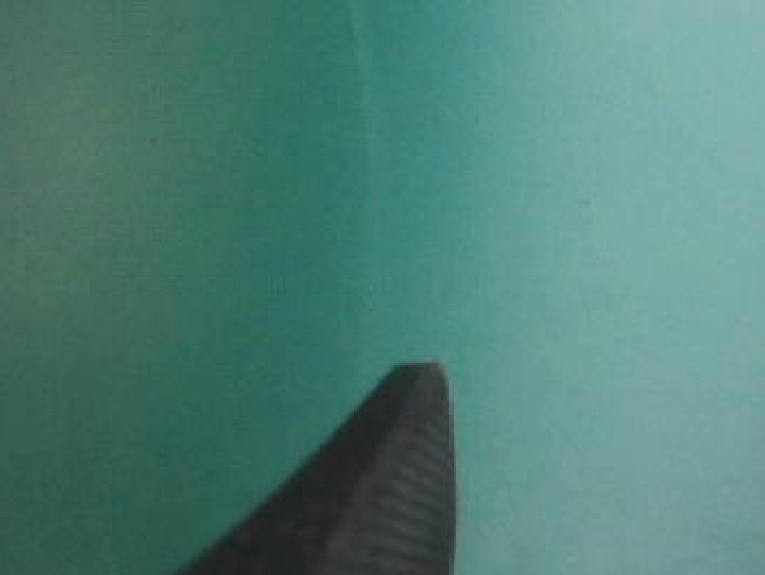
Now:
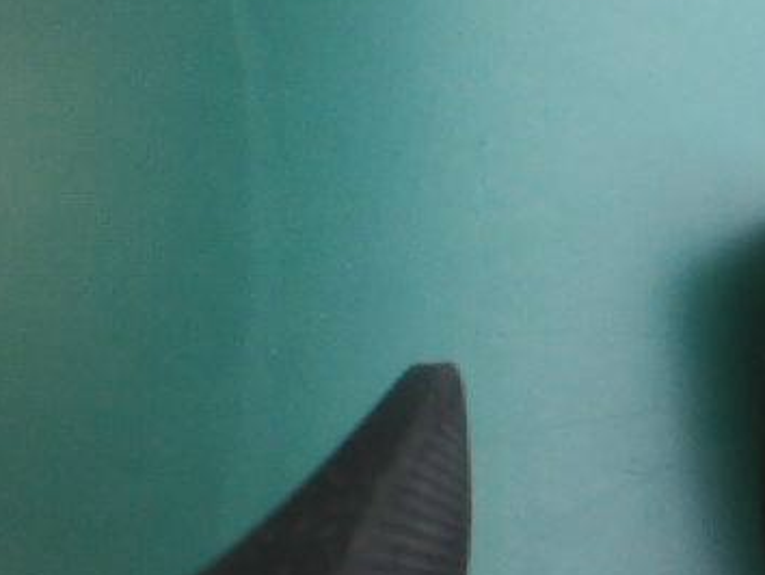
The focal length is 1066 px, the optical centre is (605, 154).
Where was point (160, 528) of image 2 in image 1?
hidden
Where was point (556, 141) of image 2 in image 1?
[655, 201]
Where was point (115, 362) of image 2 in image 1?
[235, 390]
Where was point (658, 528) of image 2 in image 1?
out of view
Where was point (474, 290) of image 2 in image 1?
[573, 342]
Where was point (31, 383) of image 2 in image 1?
[157, 405]
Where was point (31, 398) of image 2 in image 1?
[156, 420]
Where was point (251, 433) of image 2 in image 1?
hidden
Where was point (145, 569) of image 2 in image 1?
out of view
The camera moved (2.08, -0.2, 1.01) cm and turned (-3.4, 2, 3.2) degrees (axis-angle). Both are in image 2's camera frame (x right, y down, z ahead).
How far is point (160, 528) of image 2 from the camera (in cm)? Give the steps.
Match in image 1: hidden, so can't triangulate
Depth: about 26.5 cm
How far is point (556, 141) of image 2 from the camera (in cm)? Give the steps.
Match in image 1: (655, 201)
Lens distortion: small
With the camera's turn undone = (655, 201) rotated by (3.4, -2, -3.2) degrees = (619, 136)
Shift in x = 619 - 556 = 63 px
Pixels from centre = 619 - 605 = 14 px
Depth = (focal length * move right - pixels from centre * move ahead) / shift = (1066 * 2.08 - 14 * 1.01) / 63 = (2217.28 - 14.14) / 63 = 2203.14 / 63 = 35.0 cm
